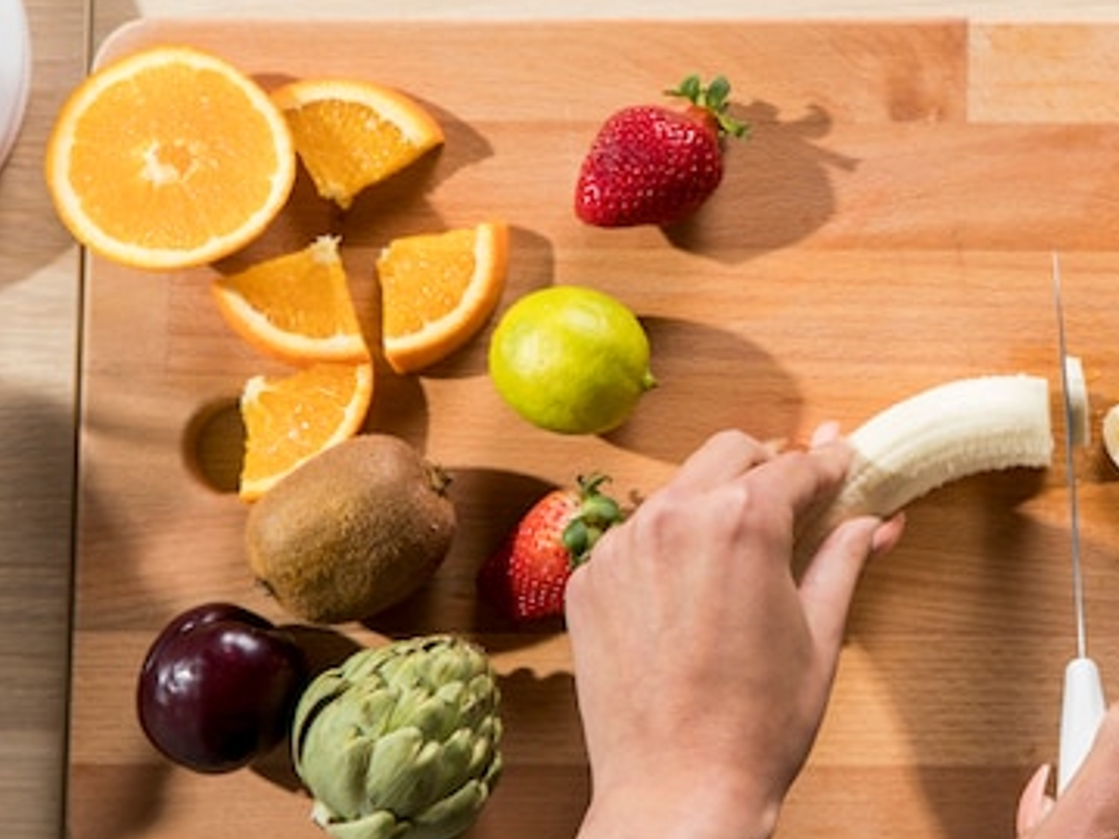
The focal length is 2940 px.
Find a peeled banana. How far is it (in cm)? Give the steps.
Pixel: (943, 442)
Edge pixels: (819, 526), (1049, 399)
Apparent size = √((1049 − 819)² + (526 − 399)²) = 263 px
Real size ≈ 7.6 cm
Depth = focal length × real size / apparent size = 2940 × 7.6 / 263 = 85.0 cm
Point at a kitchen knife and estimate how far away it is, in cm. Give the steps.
Pixel: (1080, 663)
Edge pixels: (1055, 253), (1067, 781)
Apparent size = √((1067 − 1055)² + (781 − 253)²) = 528 px
Real size ≈ 14.5 cm
Depth = focal length × real size / apparent size = 2940 × 14.5 / 528 = 80.7 cm
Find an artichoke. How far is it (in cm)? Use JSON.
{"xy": [399, 747], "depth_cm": 80.7}
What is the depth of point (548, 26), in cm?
87.6
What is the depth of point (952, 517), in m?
0.874
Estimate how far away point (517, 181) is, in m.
0.877
